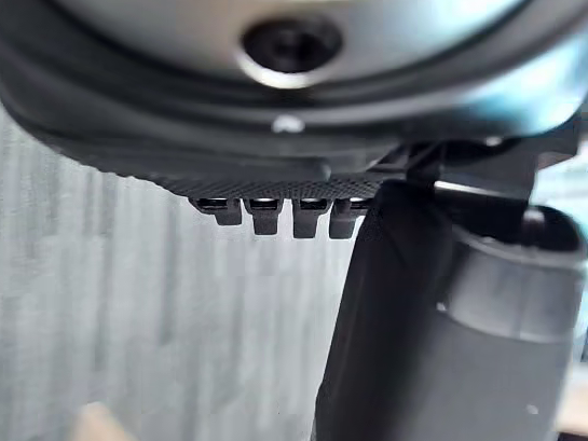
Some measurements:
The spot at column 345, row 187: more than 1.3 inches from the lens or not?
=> yes
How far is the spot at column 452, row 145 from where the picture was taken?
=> Roughly 2 inches.
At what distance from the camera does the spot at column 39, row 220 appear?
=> The camera is 22 inches from the spot at column 39, row 220.
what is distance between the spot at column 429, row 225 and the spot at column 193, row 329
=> Just about 33 inches.
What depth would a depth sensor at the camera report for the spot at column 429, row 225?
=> I'd estimate 2 inches.
